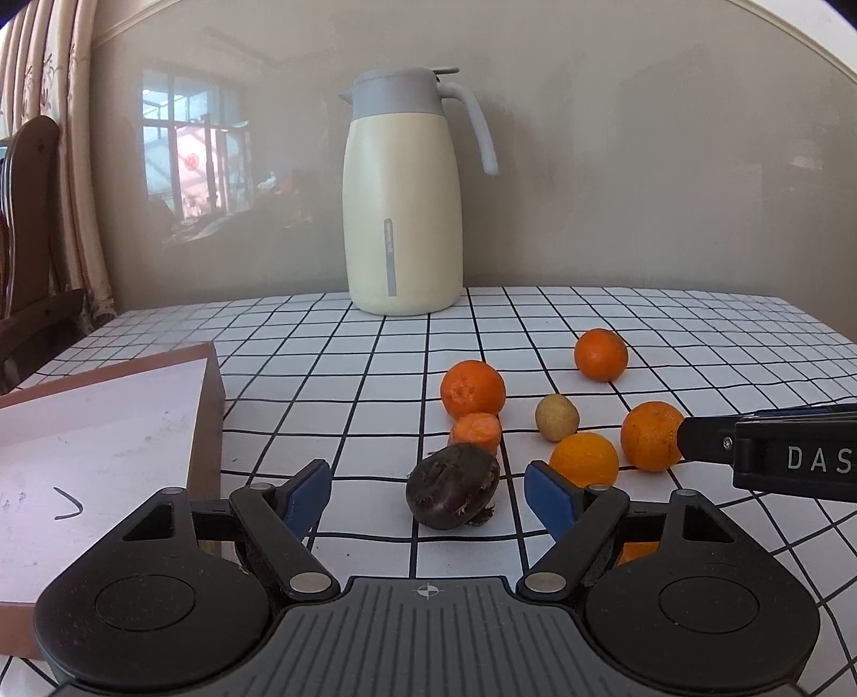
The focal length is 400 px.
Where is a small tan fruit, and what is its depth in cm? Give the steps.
Pixel: (557, 417)
Endpoints: (537, 427), (575, 406)
Span in the image = sqrt((575 - 537)^2 + (427 - 406)^2) = 43 px
Real span ≈ 2.4 cm
Depth = focal length * real span / span in the image = 400 * 2.4 / 43 = 22.3 cm
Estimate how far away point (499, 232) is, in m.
0.507
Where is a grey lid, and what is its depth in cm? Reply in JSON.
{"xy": [396, 95], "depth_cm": 32.7}
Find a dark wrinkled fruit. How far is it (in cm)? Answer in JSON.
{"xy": [453, 494], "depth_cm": 15.7}
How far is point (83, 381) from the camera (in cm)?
22.0
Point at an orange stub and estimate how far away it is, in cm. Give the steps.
Pixel: (477, 432)
Endpoints: (454, 423), (501, 436)
Span in the image = sqrt((501 - 454)^2 + (436 - 423)^2) = 49 px
Real span ≈ 2.5 cm
Depth = focal length * real span / span in the image = 400 * 2.5 / 49 = 20.4 cm
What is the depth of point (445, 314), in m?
0.422
